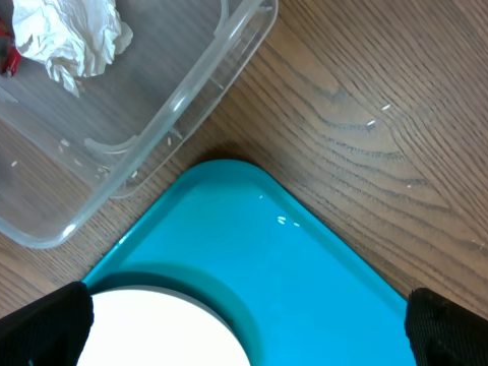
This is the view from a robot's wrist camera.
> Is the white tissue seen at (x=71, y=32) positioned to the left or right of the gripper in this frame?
For the white tissue seen at (x=71, y=32), it's left.
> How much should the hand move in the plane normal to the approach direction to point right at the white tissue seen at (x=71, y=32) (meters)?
It's 0.102 m left and 0.068 m up in the gripper's frame.
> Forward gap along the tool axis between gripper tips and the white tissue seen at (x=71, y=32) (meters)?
0.134 m forward.
